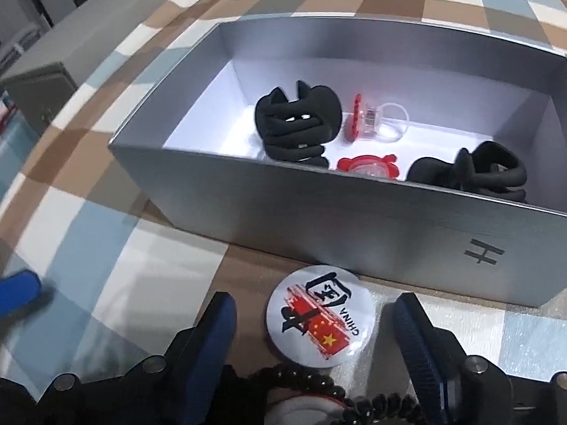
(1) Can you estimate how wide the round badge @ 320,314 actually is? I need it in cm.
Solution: 4.2 cm.
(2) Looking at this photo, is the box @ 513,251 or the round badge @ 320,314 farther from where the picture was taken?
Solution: The round badge.
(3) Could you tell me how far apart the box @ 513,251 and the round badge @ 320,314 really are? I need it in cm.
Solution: 7.3 cm.
